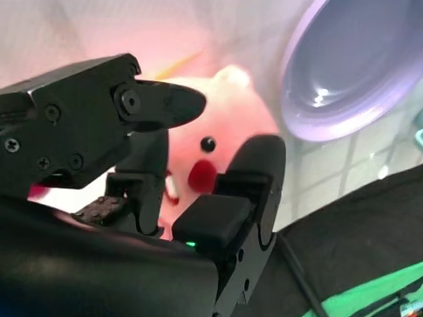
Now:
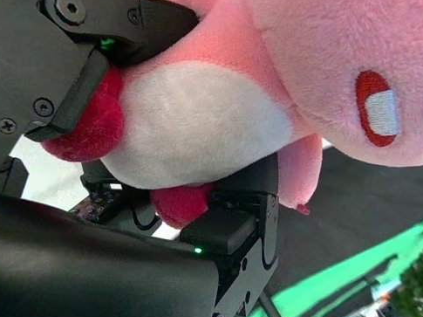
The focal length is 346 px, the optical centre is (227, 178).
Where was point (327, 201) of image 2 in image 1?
[373, 220]
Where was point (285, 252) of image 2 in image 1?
[334, 263]
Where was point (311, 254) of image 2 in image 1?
[357, 267]
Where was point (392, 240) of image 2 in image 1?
out of view
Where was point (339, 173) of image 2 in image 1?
[384, 196]
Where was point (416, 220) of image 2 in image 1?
out of view
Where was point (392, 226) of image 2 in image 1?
out of view
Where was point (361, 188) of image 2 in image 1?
[404, 211]
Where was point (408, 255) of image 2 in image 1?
out of view
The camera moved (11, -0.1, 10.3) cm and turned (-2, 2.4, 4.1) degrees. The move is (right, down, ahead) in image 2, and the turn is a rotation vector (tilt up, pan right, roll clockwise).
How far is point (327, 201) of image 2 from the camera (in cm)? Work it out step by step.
Same point in image 1: (373, 220)
Lens distortion: small
Corrected for the turn = (373, 220) rotated by (2, -2.4, -4.1) degrees = (358, 197)
Disparity in x = 358 − 327 = 31 px
Pixels from centre = 358 − 227 = 131 px
Depth = (focal length × move right − pixels from centre × move ahead) ÷ disparity = (346 × 11 − 131 × 10.3) ÷ 31 = (3806 − 1349.3) ÷ 31 = 2456.7 ÷ 31 = 79.2 cm
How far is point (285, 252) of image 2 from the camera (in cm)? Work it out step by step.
Same point in image 1: (334, 263)
Lens distortion: small
Corrected for the turn = (334, 263) rotated by (2, -2.4, -4.1) degrees = (323, 242)
Disparity in x = 323 − 285 = 38 px
Pixels from centre = 323 − 227 = 96 px
Depth = (focal length × move right − pixels from centre × move ahead) ÷ disparity = (346 × 11 − 96 × 10.3) ÷ 38 = (3806 − 988.8) ÷ 38 = 2817.2 ÷ 38 = 74.1 cm
